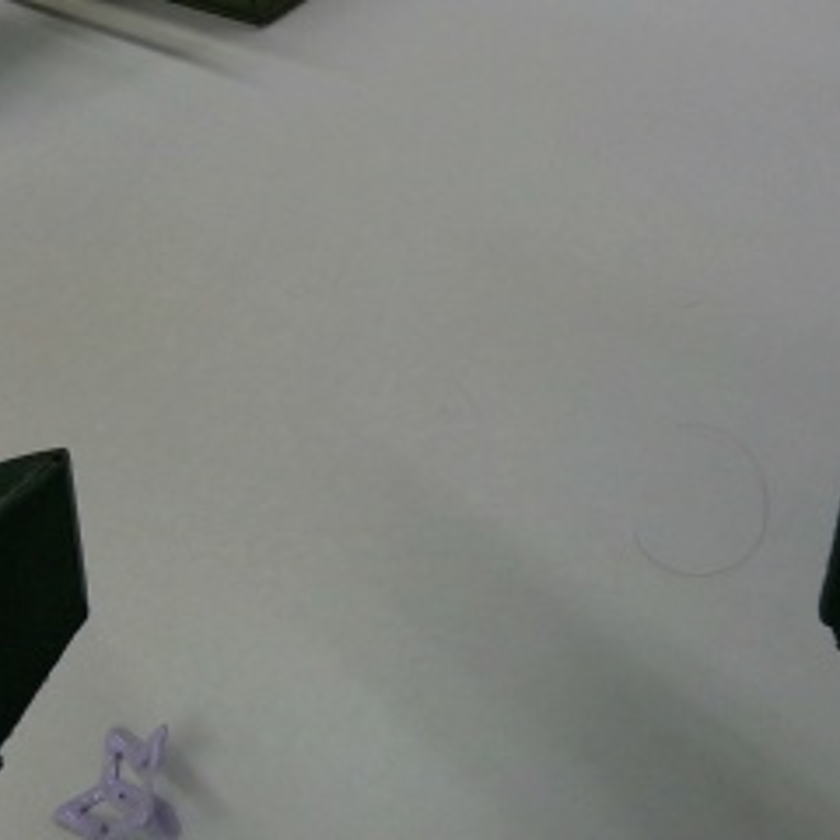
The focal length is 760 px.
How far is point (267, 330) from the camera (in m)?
0.222
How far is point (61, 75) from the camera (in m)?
0.356
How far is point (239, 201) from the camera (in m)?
0.263
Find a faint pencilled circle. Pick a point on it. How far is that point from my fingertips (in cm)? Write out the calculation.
Where the fingertips would meet: pixel (440, 463), depth ≈ 11.2 cm
Faint pencilled circle: pixel (698, 516), depth ≈ 16.1 cm
Ahead = object depth − fingertip depth = 16.1 − 11.2 = 4.9 cm
Right of the fingertips ≈ 5.9 cm
Down from the fingertips ≈ 1.4 cm
Straight-line distance = √(ahead² + right² + down²) = √(4.9² + 5.9² + 1.4²) = 7.8 cm
